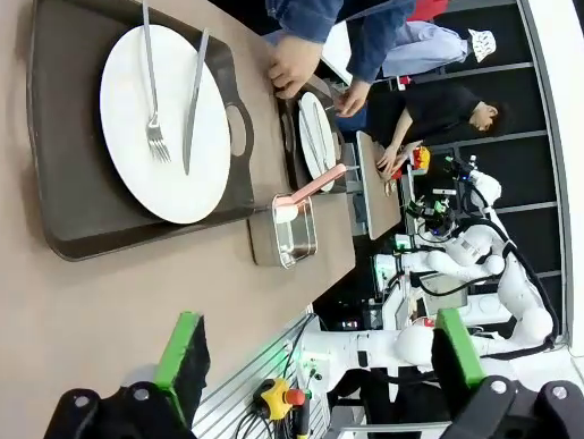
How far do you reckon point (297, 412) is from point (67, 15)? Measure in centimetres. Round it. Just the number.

102

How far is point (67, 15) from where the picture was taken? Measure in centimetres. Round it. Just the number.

36

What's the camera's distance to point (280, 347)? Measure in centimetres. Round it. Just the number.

106

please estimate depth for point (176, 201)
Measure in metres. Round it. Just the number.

0.49

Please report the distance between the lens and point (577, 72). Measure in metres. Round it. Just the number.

3.54

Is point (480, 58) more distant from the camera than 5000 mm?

No.

